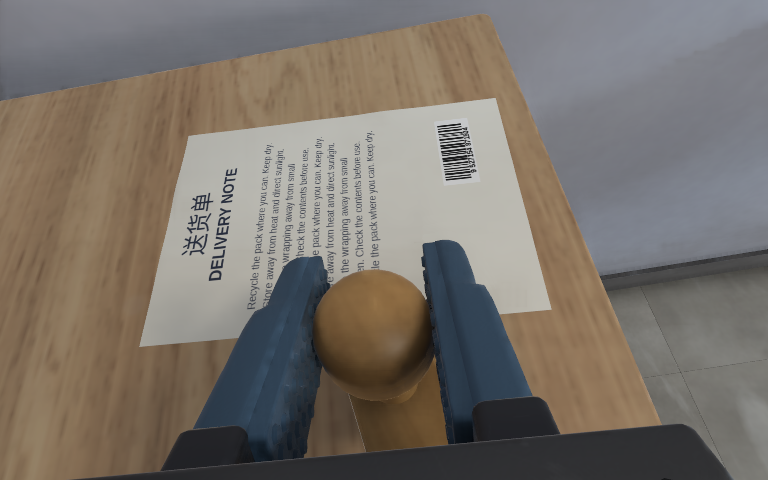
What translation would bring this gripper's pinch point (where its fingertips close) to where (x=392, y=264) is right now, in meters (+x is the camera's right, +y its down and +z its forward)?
(0.007, 0.003, 0.113)

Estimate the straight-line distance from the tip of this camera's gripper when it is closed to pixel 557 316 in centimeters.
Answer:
12.6

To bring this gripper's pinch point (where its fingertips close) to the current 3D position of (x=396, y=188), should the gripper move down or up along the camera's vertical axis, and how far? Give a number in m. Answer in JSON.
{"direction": "up", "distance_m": 0.041}

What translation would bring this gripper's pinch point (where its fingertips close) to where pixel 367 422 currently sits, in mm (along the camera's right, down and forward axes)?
(-3, 45, 11)

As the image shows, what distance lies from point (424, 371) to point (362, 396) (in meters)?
0.015

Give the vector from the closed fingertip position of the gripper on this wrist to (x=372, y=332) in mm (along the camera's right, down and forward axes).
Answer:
(0, 8, -34)

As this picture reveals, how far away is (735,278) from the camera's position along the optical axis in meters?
0.974

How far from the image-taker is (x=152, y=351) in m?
0.224

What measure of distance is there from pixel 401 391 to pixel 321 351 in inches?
0.78

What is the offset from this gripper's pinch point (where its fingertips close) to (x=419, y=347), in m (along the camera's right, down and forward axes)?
(0.009, 0.011, -0.033)

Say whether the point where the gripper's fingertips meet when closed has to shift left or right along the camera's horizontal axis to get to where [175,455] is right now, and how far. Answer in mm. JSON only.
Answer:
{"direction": "left", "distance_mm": 27}

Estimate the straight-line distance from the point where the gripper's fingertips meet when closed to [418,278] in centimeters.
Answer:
10.9

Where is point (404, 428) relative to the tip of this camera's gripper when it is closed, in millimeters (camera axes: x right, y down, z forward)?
(8, 46, 9)

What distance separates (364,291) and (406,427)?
0.060 meters

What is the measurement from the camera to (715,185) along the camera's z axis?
0.679 m

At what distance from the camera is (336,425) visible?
196 mm

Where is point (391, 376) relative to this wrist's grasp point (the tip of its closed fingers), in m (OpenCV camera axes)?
(0.004, 0.017, -0.034)

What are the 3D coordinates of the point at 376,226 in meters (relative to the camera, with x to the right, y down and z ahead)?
(-0.004, -0.008, 0.247)

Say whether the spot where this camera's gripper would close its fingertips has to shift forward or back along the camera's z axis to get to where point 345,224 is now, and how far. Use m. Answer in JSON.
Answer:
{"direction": "forward", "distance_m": 0.129}

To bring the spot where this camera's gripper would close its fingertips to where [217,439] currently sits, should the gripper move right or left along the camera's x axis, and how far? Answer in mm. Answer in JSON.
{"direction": "left", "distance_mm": 21}
